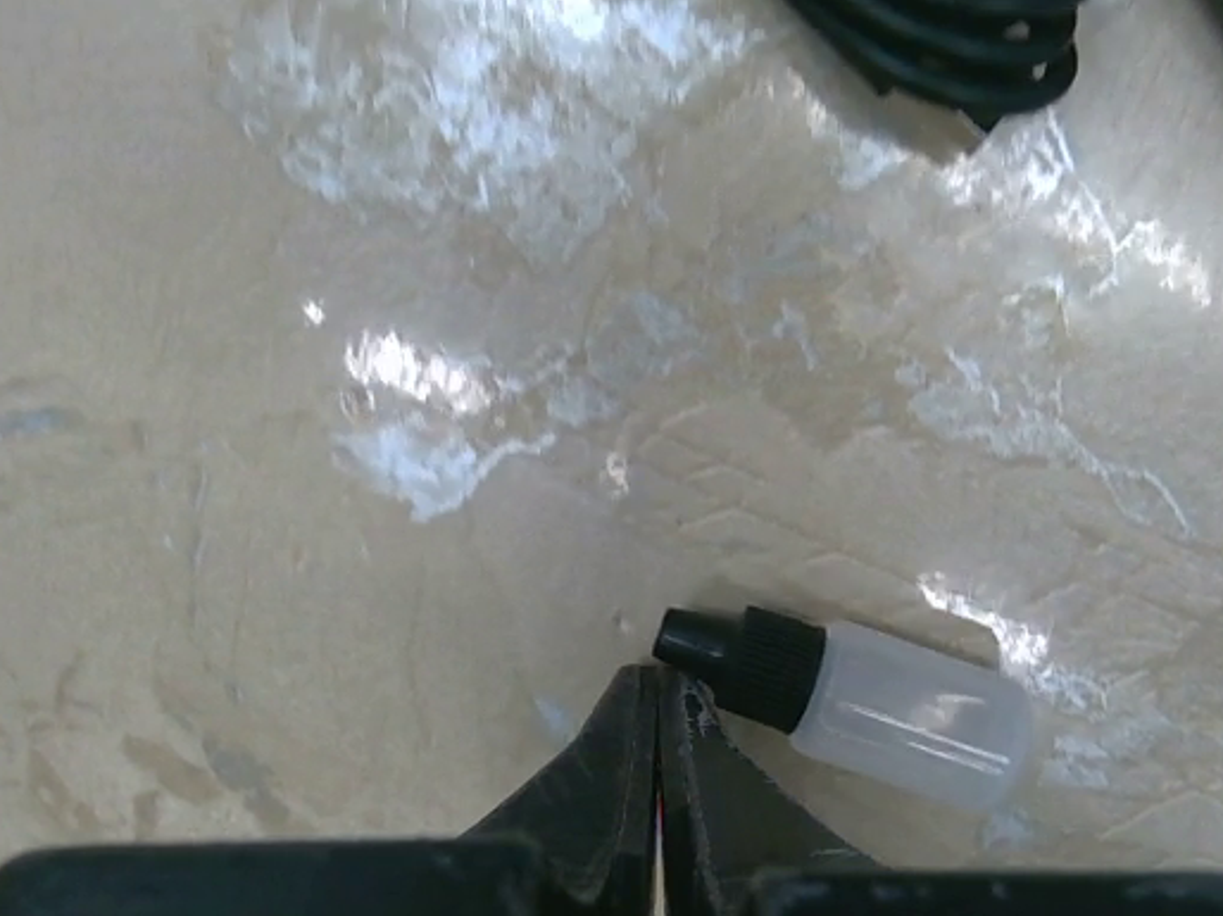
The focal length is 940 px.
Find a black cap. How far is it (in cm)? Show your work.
Location: (757, 657)
Endpoints: (660, 628), (814, 684)
Size in pixels = sqrt((814 - 660)**2 + (684 - 628)**2) = 164 px
True size ~ 2.5 cm
Distance = focal length * true size / size in pixels = 940 * 2.5 / 164 = 14.3 cm
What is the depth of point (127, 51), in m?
0.129
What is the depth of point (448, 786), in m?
0.164
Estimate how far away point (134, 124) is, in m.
0.132
